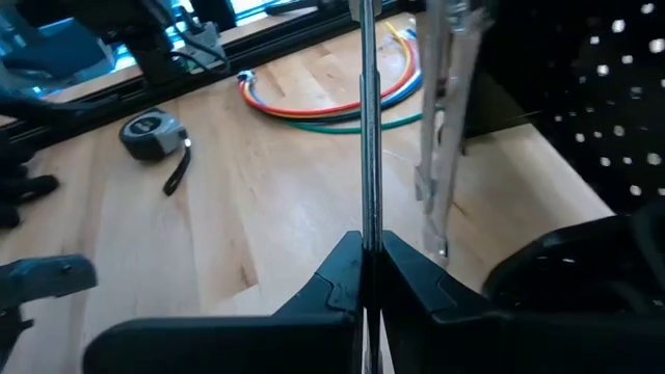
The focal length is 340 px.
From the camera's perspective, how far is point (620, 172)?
18.9 centimetres

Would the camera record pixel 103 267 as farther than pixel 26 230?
No

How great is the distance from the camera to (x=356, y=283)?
70 millimetres

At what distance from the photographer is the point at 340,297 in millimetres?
64

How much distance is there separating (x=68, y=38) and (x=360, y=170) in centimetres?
202.9

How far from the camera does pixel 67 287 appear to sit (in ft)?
0.596

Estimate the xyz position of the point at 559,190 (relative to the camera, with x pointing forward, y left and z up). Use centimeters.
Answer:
(24.4, -16.1, -0.2)

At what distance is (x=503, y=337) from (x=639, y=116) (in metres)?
0.197

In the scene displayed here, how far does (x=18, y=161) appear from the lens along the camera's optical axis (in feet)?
1.271

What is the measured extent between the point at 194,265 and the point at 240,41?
378 millimetres

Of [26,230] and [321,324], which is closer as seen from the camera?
[321,324]

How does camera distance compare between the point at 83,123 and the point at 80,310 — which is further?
the point at 83,123

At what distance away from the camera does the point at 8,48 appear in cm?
164.5

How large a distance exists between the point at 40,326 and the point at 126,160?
0.191m

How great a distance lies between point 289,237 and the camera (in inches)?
10.33

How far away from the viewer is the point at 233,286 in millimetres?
242

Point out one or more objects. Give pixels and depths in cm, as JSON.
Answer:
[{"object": "tape measure", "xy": [152, 130], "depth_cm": 35.4}]

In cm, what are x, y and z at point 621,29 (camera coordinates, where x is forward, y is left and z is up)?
(16.6, -14.1, 7.9)
